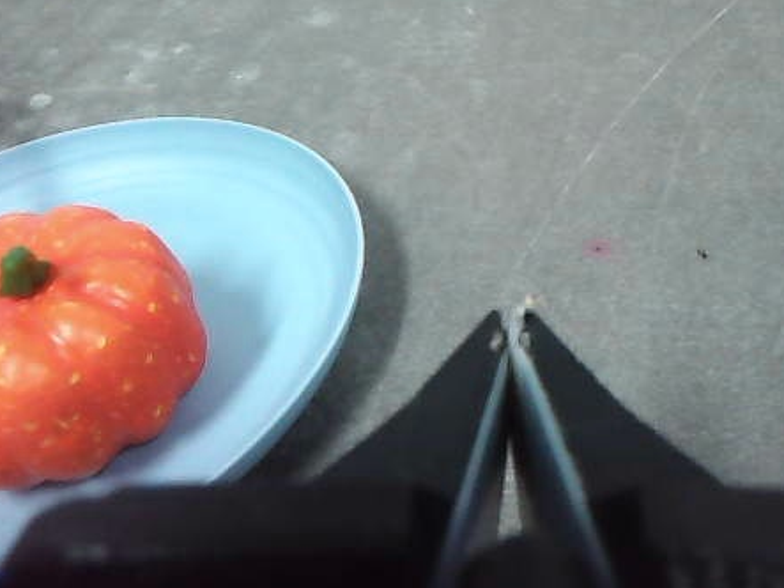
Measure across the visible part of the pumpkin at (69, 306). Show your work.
Real size: about 7.6 cm
Edge pixels: (69, 206), (69, 480)
Apparent size = 480 - 206 = 274 px
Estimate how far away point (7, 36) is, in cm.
45.8
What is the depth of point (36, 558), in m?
0.051
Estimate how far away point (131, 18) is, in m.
0.466
